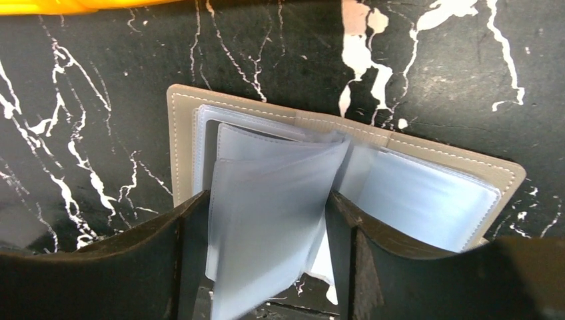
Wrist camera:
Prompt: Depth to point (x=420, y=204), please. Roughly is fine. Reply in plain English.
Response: 14 cm.

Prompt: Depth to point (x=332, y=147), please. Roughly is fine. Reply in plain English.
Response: 13 cm.

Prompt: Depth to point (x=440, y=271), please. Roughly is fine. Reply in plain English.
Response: 5 cm.

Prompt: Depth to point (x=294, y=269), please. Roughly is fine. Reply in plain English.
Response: 16 cm.

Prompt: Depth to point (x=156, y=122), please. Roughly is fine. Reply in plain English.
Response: 16 cm.

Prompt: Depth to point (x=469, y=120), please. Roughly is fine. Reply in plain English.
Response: 12 cm.

